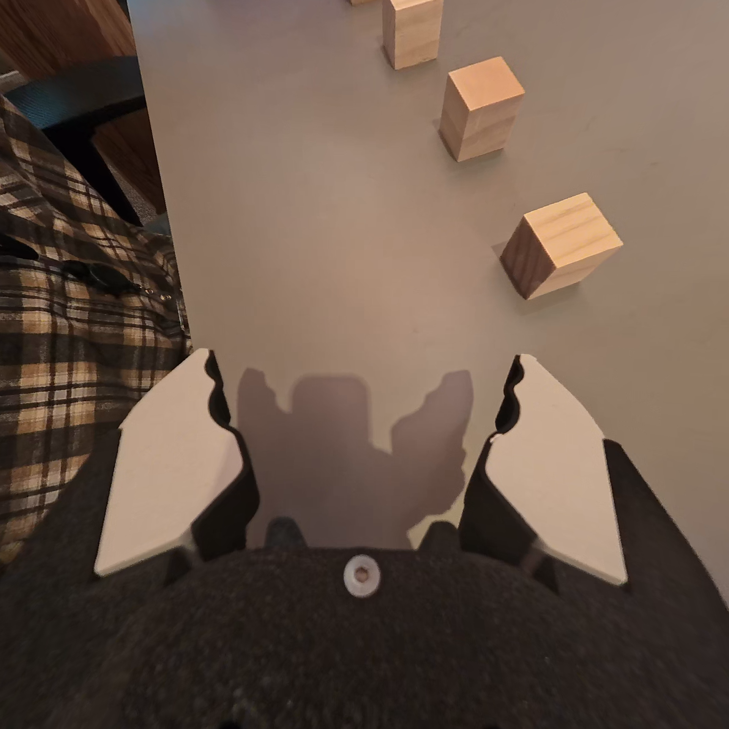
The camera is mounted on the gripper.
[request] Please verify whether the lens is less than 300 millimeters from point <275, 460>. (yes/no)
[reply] Yes
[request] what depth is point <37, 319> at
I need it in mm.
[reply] 209 millimeters
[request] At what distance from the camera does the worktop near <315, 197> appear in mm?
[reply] 240 millimeters
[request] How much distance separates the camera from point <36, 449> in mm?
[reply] 199 millimeters
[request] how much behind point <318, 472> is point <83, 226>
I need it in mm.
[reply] 92 millimeters
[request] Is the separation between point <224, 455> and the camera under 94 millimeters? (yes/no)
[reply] Yes
